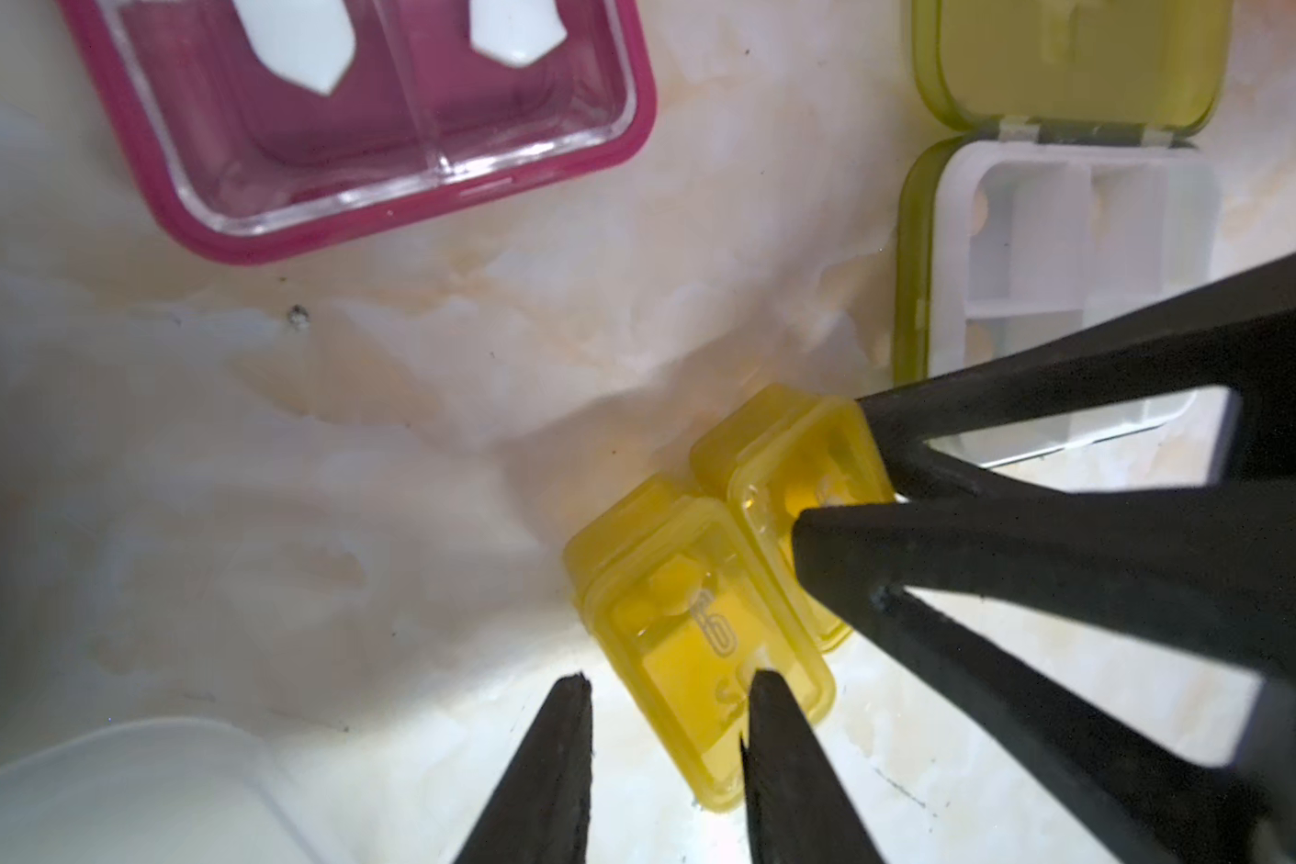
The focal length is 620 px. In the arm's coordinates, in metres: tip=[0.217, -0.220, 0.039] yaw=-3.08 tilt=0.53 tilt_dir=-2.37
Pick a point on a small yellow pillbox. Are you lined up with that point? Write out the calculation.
Small yellow pillbox: at (681, 600)
Spot straight below the gripper: (652, 710)
Offset right in the image ≈ 0.006 m
Offset up in the image ≈ 0.016 m
Image right, in the arm's axes = (cos(yaw), sin(yaw)) = (cos(-3.08), sin(-3.08)) = (-0.998, -0.062)
Image up, in the arm's axes = (-sin(yaw), cos(yaw)) = (0.062, -0.998)
Move = offset right · image right + offset up · image up = 0.006 · (-0.998, -0.062) + 0.016 · (0.062, -0.998) = (-0.005, -0.016) m
Goal = tip + move = (0.217, -0.220) + (-0.005, -0.016) = (0.212, -0.236) m
Distance to move = √((-0.005)² + (-0.016)²) = 0.017 m
Lined up (within 0.02 m)? 0.017 < 0.02, so yes
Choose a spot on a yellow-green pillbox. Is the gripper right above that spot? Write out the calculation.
Yellow-green pillbox: at (1062, 285)
Spot straight below the gripper: (652, 710)
Offset right in the image ≈ 0.106 m
Offset up in the image ≈ 0.062 m
Image right, in the arm's axes = (cos(yaw), sin(yaw)) = (cos(-3.08), sin(-3.08)) = (-0.998, -0.062)
Image up, in the arm's axes = (-sin(yaw), cos(yaw)) = (0.062, -0.998)
Move = offset right · image right + offset up · image up = 0.106 · (-0.998, -0.062) + 0.062 · (0.062, -0.998) = (-0.102, -0.068) m
Goal = tip + move = (0.217, -0.220) + (-0.102, -0.068) = (0.115, -0.288) m
Distance to move = √((-0.102)² + (-0.068)²) = 0.123 m
Lined up (within 0.02 m)? 0.123 ≥ 0.02, so no
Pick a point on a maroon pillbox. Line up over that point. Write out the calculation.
Maroon pillbox: at (345, 28)
Spot straight below the gripper: (652, 710)
Offset right in the image ≈ -0.037 m
Offset up in the image ≈ 0.094 m
Image right, in the arm's axes = (cos(yaw), sin(yaw)) = (cos(-3.08), sin(-3.08)) = (-0.998, -0.062)
Image up, in the arm's axes = (-sin(yaw), cos(yaw)) = (0.062, -0.998)
Move = offset right · image right + offset up · image up = -0.037 · (-0.998, -0.062) + 0.094 · (0.062, -0.998) = (0.043, -0.092) m
Goal = tip + move = (0.217, -0.220) + (0.043, -0.092) = (0.260, -0.312) m
Distance to move = √(0.043² + (-0.092)²) = 0.102 m
Lined up to begin with (within 0.02 m)? 0.102 ≥ 0.02, so no
